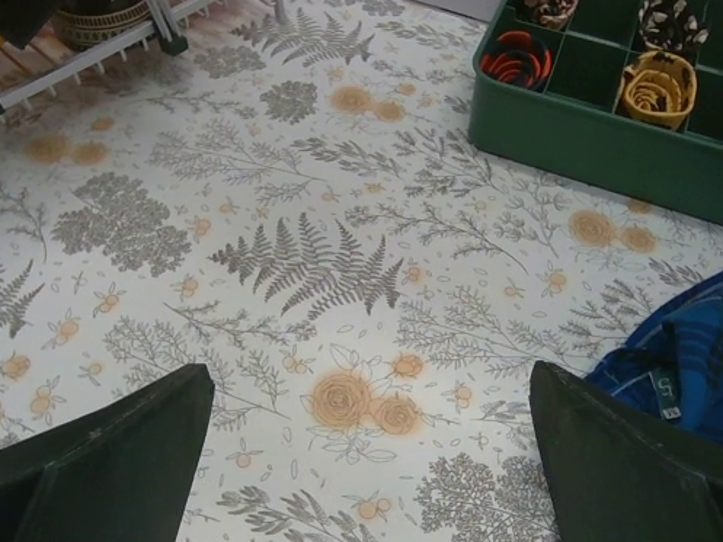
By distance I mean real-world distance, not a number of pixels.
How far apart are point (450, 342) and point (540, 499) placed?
0.126m

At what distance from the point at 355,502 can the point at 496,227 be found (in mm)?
255

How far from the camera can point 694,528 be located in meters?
0.069

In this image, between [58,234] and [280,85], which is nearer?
[58,234]

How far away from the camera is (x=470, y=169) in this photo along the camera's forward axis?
1.723ft

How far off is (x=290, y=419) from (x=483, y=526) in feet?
0.481

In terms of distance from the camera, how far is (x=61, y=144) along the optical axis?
0.537m

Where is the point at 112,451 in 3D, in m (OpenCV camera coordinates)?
(-0.041, 0.030, 0.093)

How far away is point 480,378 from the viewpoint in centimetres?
41.1

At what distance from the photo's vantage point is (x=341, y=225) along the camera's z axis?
487 mm

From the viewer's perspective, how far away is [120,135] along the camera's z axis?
544 mm

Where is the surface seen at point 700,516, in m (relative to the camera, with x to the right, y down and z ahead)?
(0.042, 0.030, 0.068)

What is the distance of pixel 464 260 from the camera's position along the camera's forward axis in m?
0.469

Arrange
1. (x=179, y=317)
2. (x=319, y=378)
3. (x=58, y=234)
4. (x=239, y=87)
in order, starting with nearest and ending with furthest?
(x=319, y=378), (x=179, y=317), (x=58, y=234), (x=239, y=87)

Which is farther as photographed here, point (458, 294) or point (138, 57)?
point (138, 57)

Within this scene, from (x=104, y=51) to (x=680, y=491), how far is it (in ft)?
1.829

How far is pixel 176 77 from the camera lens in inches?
23.21

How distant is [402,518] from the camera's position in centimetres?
35.7

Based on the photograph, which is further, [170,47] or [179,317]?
[170,47]

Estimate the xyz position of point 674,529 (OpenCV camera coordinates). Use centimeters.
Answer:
(4.2, 3.5, 7.3)

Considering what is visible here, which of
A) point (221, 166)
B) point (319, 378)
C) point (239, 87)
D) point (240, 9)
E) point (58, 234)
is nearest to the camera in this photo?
point (319, 378)

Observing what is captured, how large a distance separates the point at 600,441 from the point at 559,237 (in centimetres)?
40.7

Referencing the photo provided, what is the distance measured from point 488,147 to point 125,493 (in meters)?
0.484
